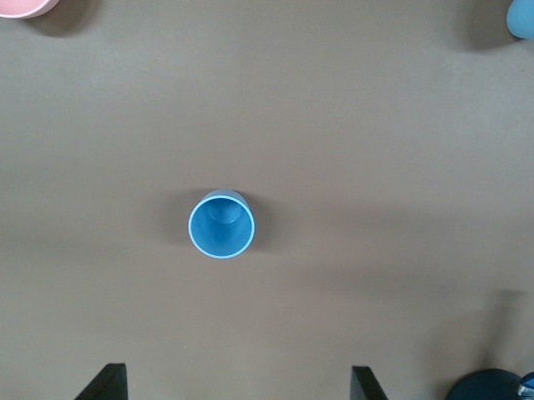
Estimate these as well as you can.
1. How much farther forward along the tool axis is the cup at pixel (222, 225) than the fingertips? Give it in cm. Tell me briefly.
About 38.9 centimeters, forward only.
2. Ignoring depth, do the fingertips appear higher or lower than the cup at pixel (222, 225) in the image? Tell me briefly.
In the image, the fingertips appear lower than the cup at pixel (222, 225).
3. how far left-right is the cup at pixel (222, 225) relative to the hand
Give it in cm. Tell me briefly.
Looks like 5.0 centimeters to the left.
